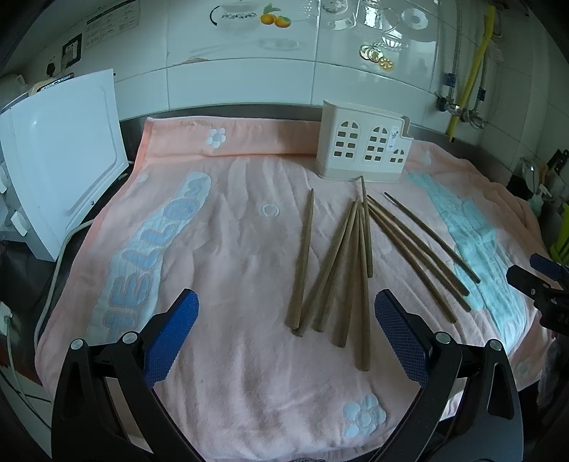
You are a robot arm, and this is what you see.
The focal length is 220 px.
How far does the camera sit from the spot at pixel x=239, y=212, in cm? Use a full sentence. The distance between the lens and the spot at pixel x=239, y=212 is 30.8 centimetres.
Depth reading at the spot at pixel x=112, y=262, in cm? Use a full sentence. Looking through the camera, the spot at pixel x=112, y=262 is about 21.5 centimetres away.
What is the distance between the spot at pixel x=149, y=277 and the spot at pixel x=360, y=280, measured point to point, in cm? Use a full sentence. The Euclidean distance from the spot at pixel x=149, y=277 to the spot at pixel x=360, y=280 measures 24.1 centimetres.
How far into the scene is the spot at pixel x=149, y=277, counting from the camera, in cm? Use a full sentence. The spot at pixel x=149, y=277 has a depth from the camera of 21.0 centimetres.
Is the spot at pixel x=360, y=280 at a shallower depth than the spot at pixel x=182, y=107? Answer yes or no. Yes
